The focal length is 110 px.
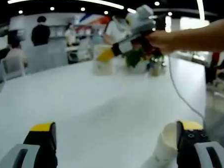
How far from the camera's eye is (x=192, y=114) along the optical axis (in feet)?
1.148

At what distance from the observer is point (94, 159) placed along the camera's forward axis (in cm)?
22.1

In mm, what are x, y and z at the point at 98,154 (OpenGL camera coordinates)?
(-36, -187, -236)

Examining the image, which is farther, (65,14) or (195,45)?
(65,14)

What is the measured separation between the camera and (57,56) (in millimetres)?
983

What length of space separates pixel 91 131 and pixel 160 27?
223.2 centimetres

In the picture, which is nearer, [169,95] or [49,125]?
[49,125]

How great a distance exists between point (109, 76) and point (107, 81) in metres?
0.068

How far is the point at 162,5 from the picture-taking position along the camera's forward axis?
3422 mm

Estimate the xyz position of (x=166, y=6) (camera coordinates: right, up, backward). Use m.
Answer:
(2.426, 3.404, -3.337)

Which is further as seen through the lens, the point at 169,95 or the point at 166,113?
the point at 169,95

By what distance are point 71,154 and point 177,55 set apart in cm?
363.8

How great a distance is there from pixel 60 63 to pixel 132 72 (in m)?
0.743

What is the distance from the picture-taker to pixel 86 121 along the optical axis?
35.2 centimetres

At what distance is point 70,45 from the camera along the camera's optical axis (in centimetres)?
370.0

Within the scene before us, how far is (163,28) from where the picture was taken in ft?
5.482

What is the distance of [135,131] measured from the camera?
0.313 meters
